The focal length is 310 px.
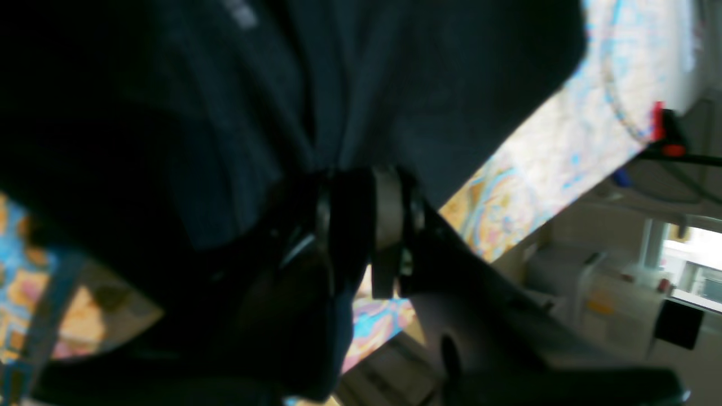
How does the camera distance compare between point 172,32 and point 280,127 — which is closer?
point 172,32

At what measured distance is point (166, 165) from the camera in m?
0.100

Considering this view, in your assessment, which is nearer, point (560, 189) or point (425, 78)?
point (425, 78)

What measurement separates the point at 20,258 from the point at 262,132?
3.07 inches

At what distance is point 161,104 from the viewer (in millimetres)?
96

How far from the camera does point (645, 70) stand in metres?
0.370

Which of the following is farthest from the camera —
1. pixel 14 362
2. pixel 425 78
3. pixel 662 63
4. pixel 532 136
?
pixel 662 63

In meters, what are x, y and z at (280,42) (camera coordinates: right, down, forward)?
(-0.031, -0.059, 0.110)

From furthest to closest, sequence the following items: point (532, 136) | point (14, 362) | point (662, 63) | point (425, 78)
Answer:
1. point (662, 63)
2. point (532, 136)
3. point (425, 78)
4. point (14, 362)

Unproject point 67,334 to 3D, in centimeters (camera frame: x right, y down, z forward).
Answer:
(-9.3, 4.0, 9.4)

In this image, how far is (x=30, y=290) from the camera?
0.086 meters

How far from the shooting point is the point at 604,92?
1.011 ft

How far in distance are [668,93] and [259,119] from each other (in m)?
0.606

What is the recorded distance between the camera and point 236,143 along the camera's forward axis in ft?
0.362

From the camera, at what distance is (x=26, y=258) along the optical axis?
0.085 m

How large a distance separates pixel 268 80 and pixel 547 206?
0.844 feet

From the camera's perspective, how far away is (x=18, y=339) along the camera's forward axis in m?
0.087

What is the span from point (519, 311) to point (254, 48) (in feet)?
0.367

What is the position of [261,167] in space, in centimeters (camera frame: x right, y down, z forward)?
(-4.0, -1.5, 11.6)

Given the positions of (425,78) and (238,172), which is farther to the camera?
(425,78)

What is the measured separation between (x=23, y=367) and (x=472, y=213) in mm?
216

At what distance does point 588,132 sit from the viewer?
11.75 inches
